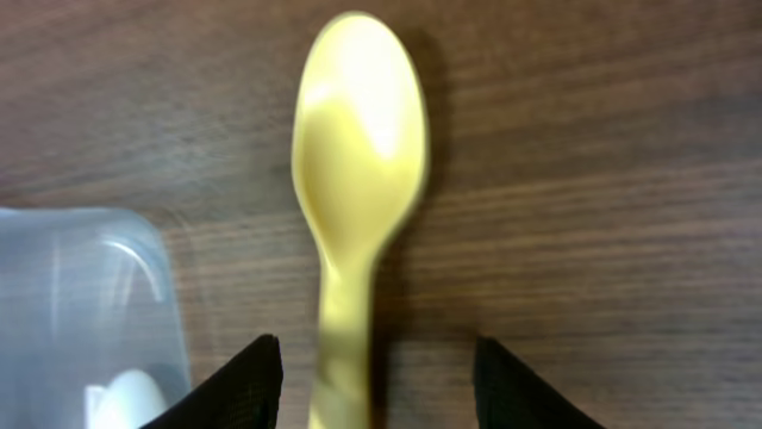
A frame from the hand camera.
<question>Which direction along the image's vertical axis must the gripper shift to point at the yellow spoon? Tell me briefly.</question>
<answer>I'd say up.</answer>
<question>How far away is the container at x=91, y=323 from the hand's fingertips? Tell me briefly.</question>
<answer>4.0 in from the fingertips.</answer>
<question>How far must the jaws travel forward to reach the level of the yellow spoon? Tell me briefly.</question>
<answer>About 0.6 in, forward only.</answer>
